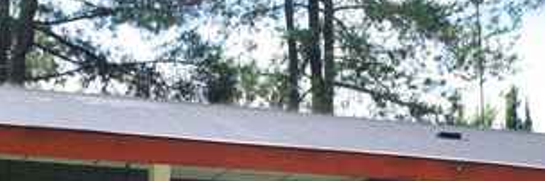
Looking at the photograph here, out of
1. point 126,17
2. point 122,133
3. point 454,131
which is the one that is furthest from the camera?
point 126,17

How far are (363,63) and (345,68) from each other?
0.40 meters

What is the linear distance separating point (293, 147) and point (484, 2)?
15291 millimetres

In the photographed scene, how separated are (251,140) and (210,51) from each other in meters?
14.7

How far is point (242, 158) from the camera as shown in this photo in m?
11.3

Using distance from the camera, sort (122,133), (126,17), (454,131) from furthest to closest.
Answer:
(126,17) > (454,131) > (122,133)

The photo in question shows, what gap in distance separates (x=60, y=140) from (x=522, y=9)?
1684 cm

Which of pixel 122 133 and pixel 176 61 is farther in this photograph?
pixel 176 61

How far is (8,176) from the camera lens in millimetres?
12224

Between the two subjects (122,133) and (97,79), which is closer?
(122,133)

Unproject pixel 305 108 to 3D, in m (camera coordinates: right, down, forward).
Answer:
(0.66, 0.36, 26.69)

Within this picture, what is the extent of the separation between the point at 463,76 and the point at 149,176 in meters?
14.8

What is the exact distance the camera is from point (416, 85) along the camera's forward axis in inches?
1041

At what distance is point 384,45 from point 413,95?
1.15 meters

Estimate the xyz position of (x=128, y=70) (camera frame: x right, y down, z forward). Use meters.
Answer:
(-2.80, -0.38, 26.07)

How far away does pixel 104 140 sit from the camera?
10.8m

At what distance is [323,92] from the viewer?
26.3 metres

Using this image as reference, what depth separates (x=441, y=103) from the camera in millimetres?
26423

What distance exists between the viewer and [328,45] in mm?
27032

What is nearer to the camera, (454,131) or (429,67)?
(454,131)

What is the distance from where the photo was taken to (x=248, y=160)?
1131 centimetres

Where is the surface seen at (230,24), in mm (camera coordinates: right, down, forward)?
(-830, -1305, 26500)

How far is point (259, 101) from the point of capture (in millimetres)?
26660
